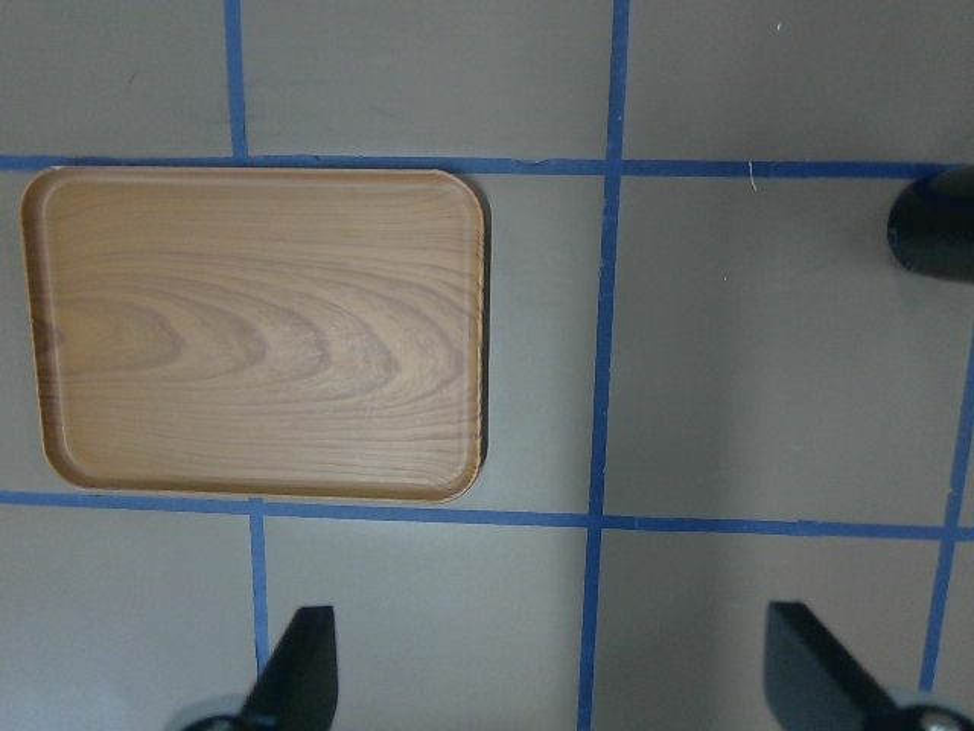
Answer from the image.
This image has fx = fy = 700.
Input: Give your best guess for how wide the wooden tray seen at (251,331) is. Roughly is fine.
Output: 31 cm.
